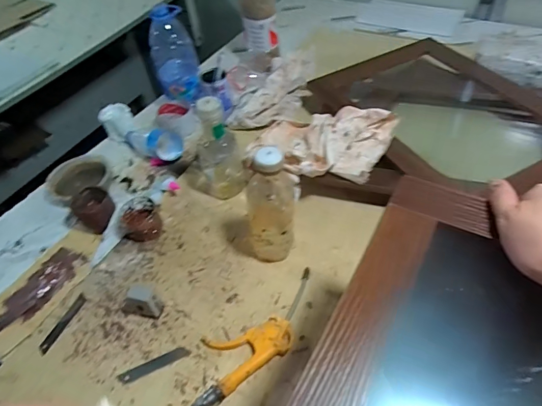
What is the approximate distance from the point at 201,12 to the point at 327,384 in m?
1.71

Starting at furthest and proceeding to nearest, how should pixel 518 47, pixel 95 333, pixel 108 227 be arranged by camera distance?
1. pixel 518 47
2. pixel 108 227
3. pixel 95 333

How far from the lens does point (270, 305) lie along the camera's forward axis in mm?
597

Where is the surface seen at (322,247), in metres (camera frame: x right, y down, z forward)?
(0.090, 0.077, 0.673)

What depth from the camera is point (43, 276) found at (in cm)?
68.4

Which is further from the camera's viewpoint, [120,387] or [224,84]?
[224,84]

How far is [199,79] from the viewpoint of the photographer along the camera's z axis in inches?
35.67

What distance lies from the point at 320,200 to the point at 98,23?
108.8 cm

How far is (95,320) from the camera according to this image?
1.982 feet

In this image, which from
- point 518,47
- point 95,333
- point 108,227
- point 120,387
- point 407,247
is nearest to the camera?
point 407,247

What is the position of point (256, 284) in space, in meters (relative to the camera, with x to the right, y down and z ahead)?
(-0.023, 0.131, 0.623)

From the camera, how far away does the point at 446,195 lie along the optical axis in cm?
37.3

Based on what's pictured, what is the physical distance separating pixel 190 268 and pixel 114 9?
3.948 ft

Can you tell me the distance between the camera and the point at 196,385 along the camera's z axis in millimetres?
527

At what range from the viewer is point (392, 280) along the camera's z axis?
0.32 m

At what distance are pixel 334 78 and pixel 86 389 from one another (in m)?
0.77

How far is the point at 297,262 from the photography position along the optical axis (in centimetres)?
64.7

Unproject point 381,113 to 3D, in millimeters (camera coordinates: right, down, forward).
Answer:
(202, -163, 707)

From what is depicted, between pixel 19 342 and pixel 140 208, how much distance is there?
276mm

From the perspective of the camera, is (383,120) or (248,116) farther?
(248,116)

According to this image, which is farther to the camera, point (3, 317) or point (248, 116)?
point (248, 116)

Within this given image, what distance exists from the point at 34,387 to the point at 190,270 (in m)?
0.26

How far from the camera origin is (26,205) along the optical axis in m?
0.80
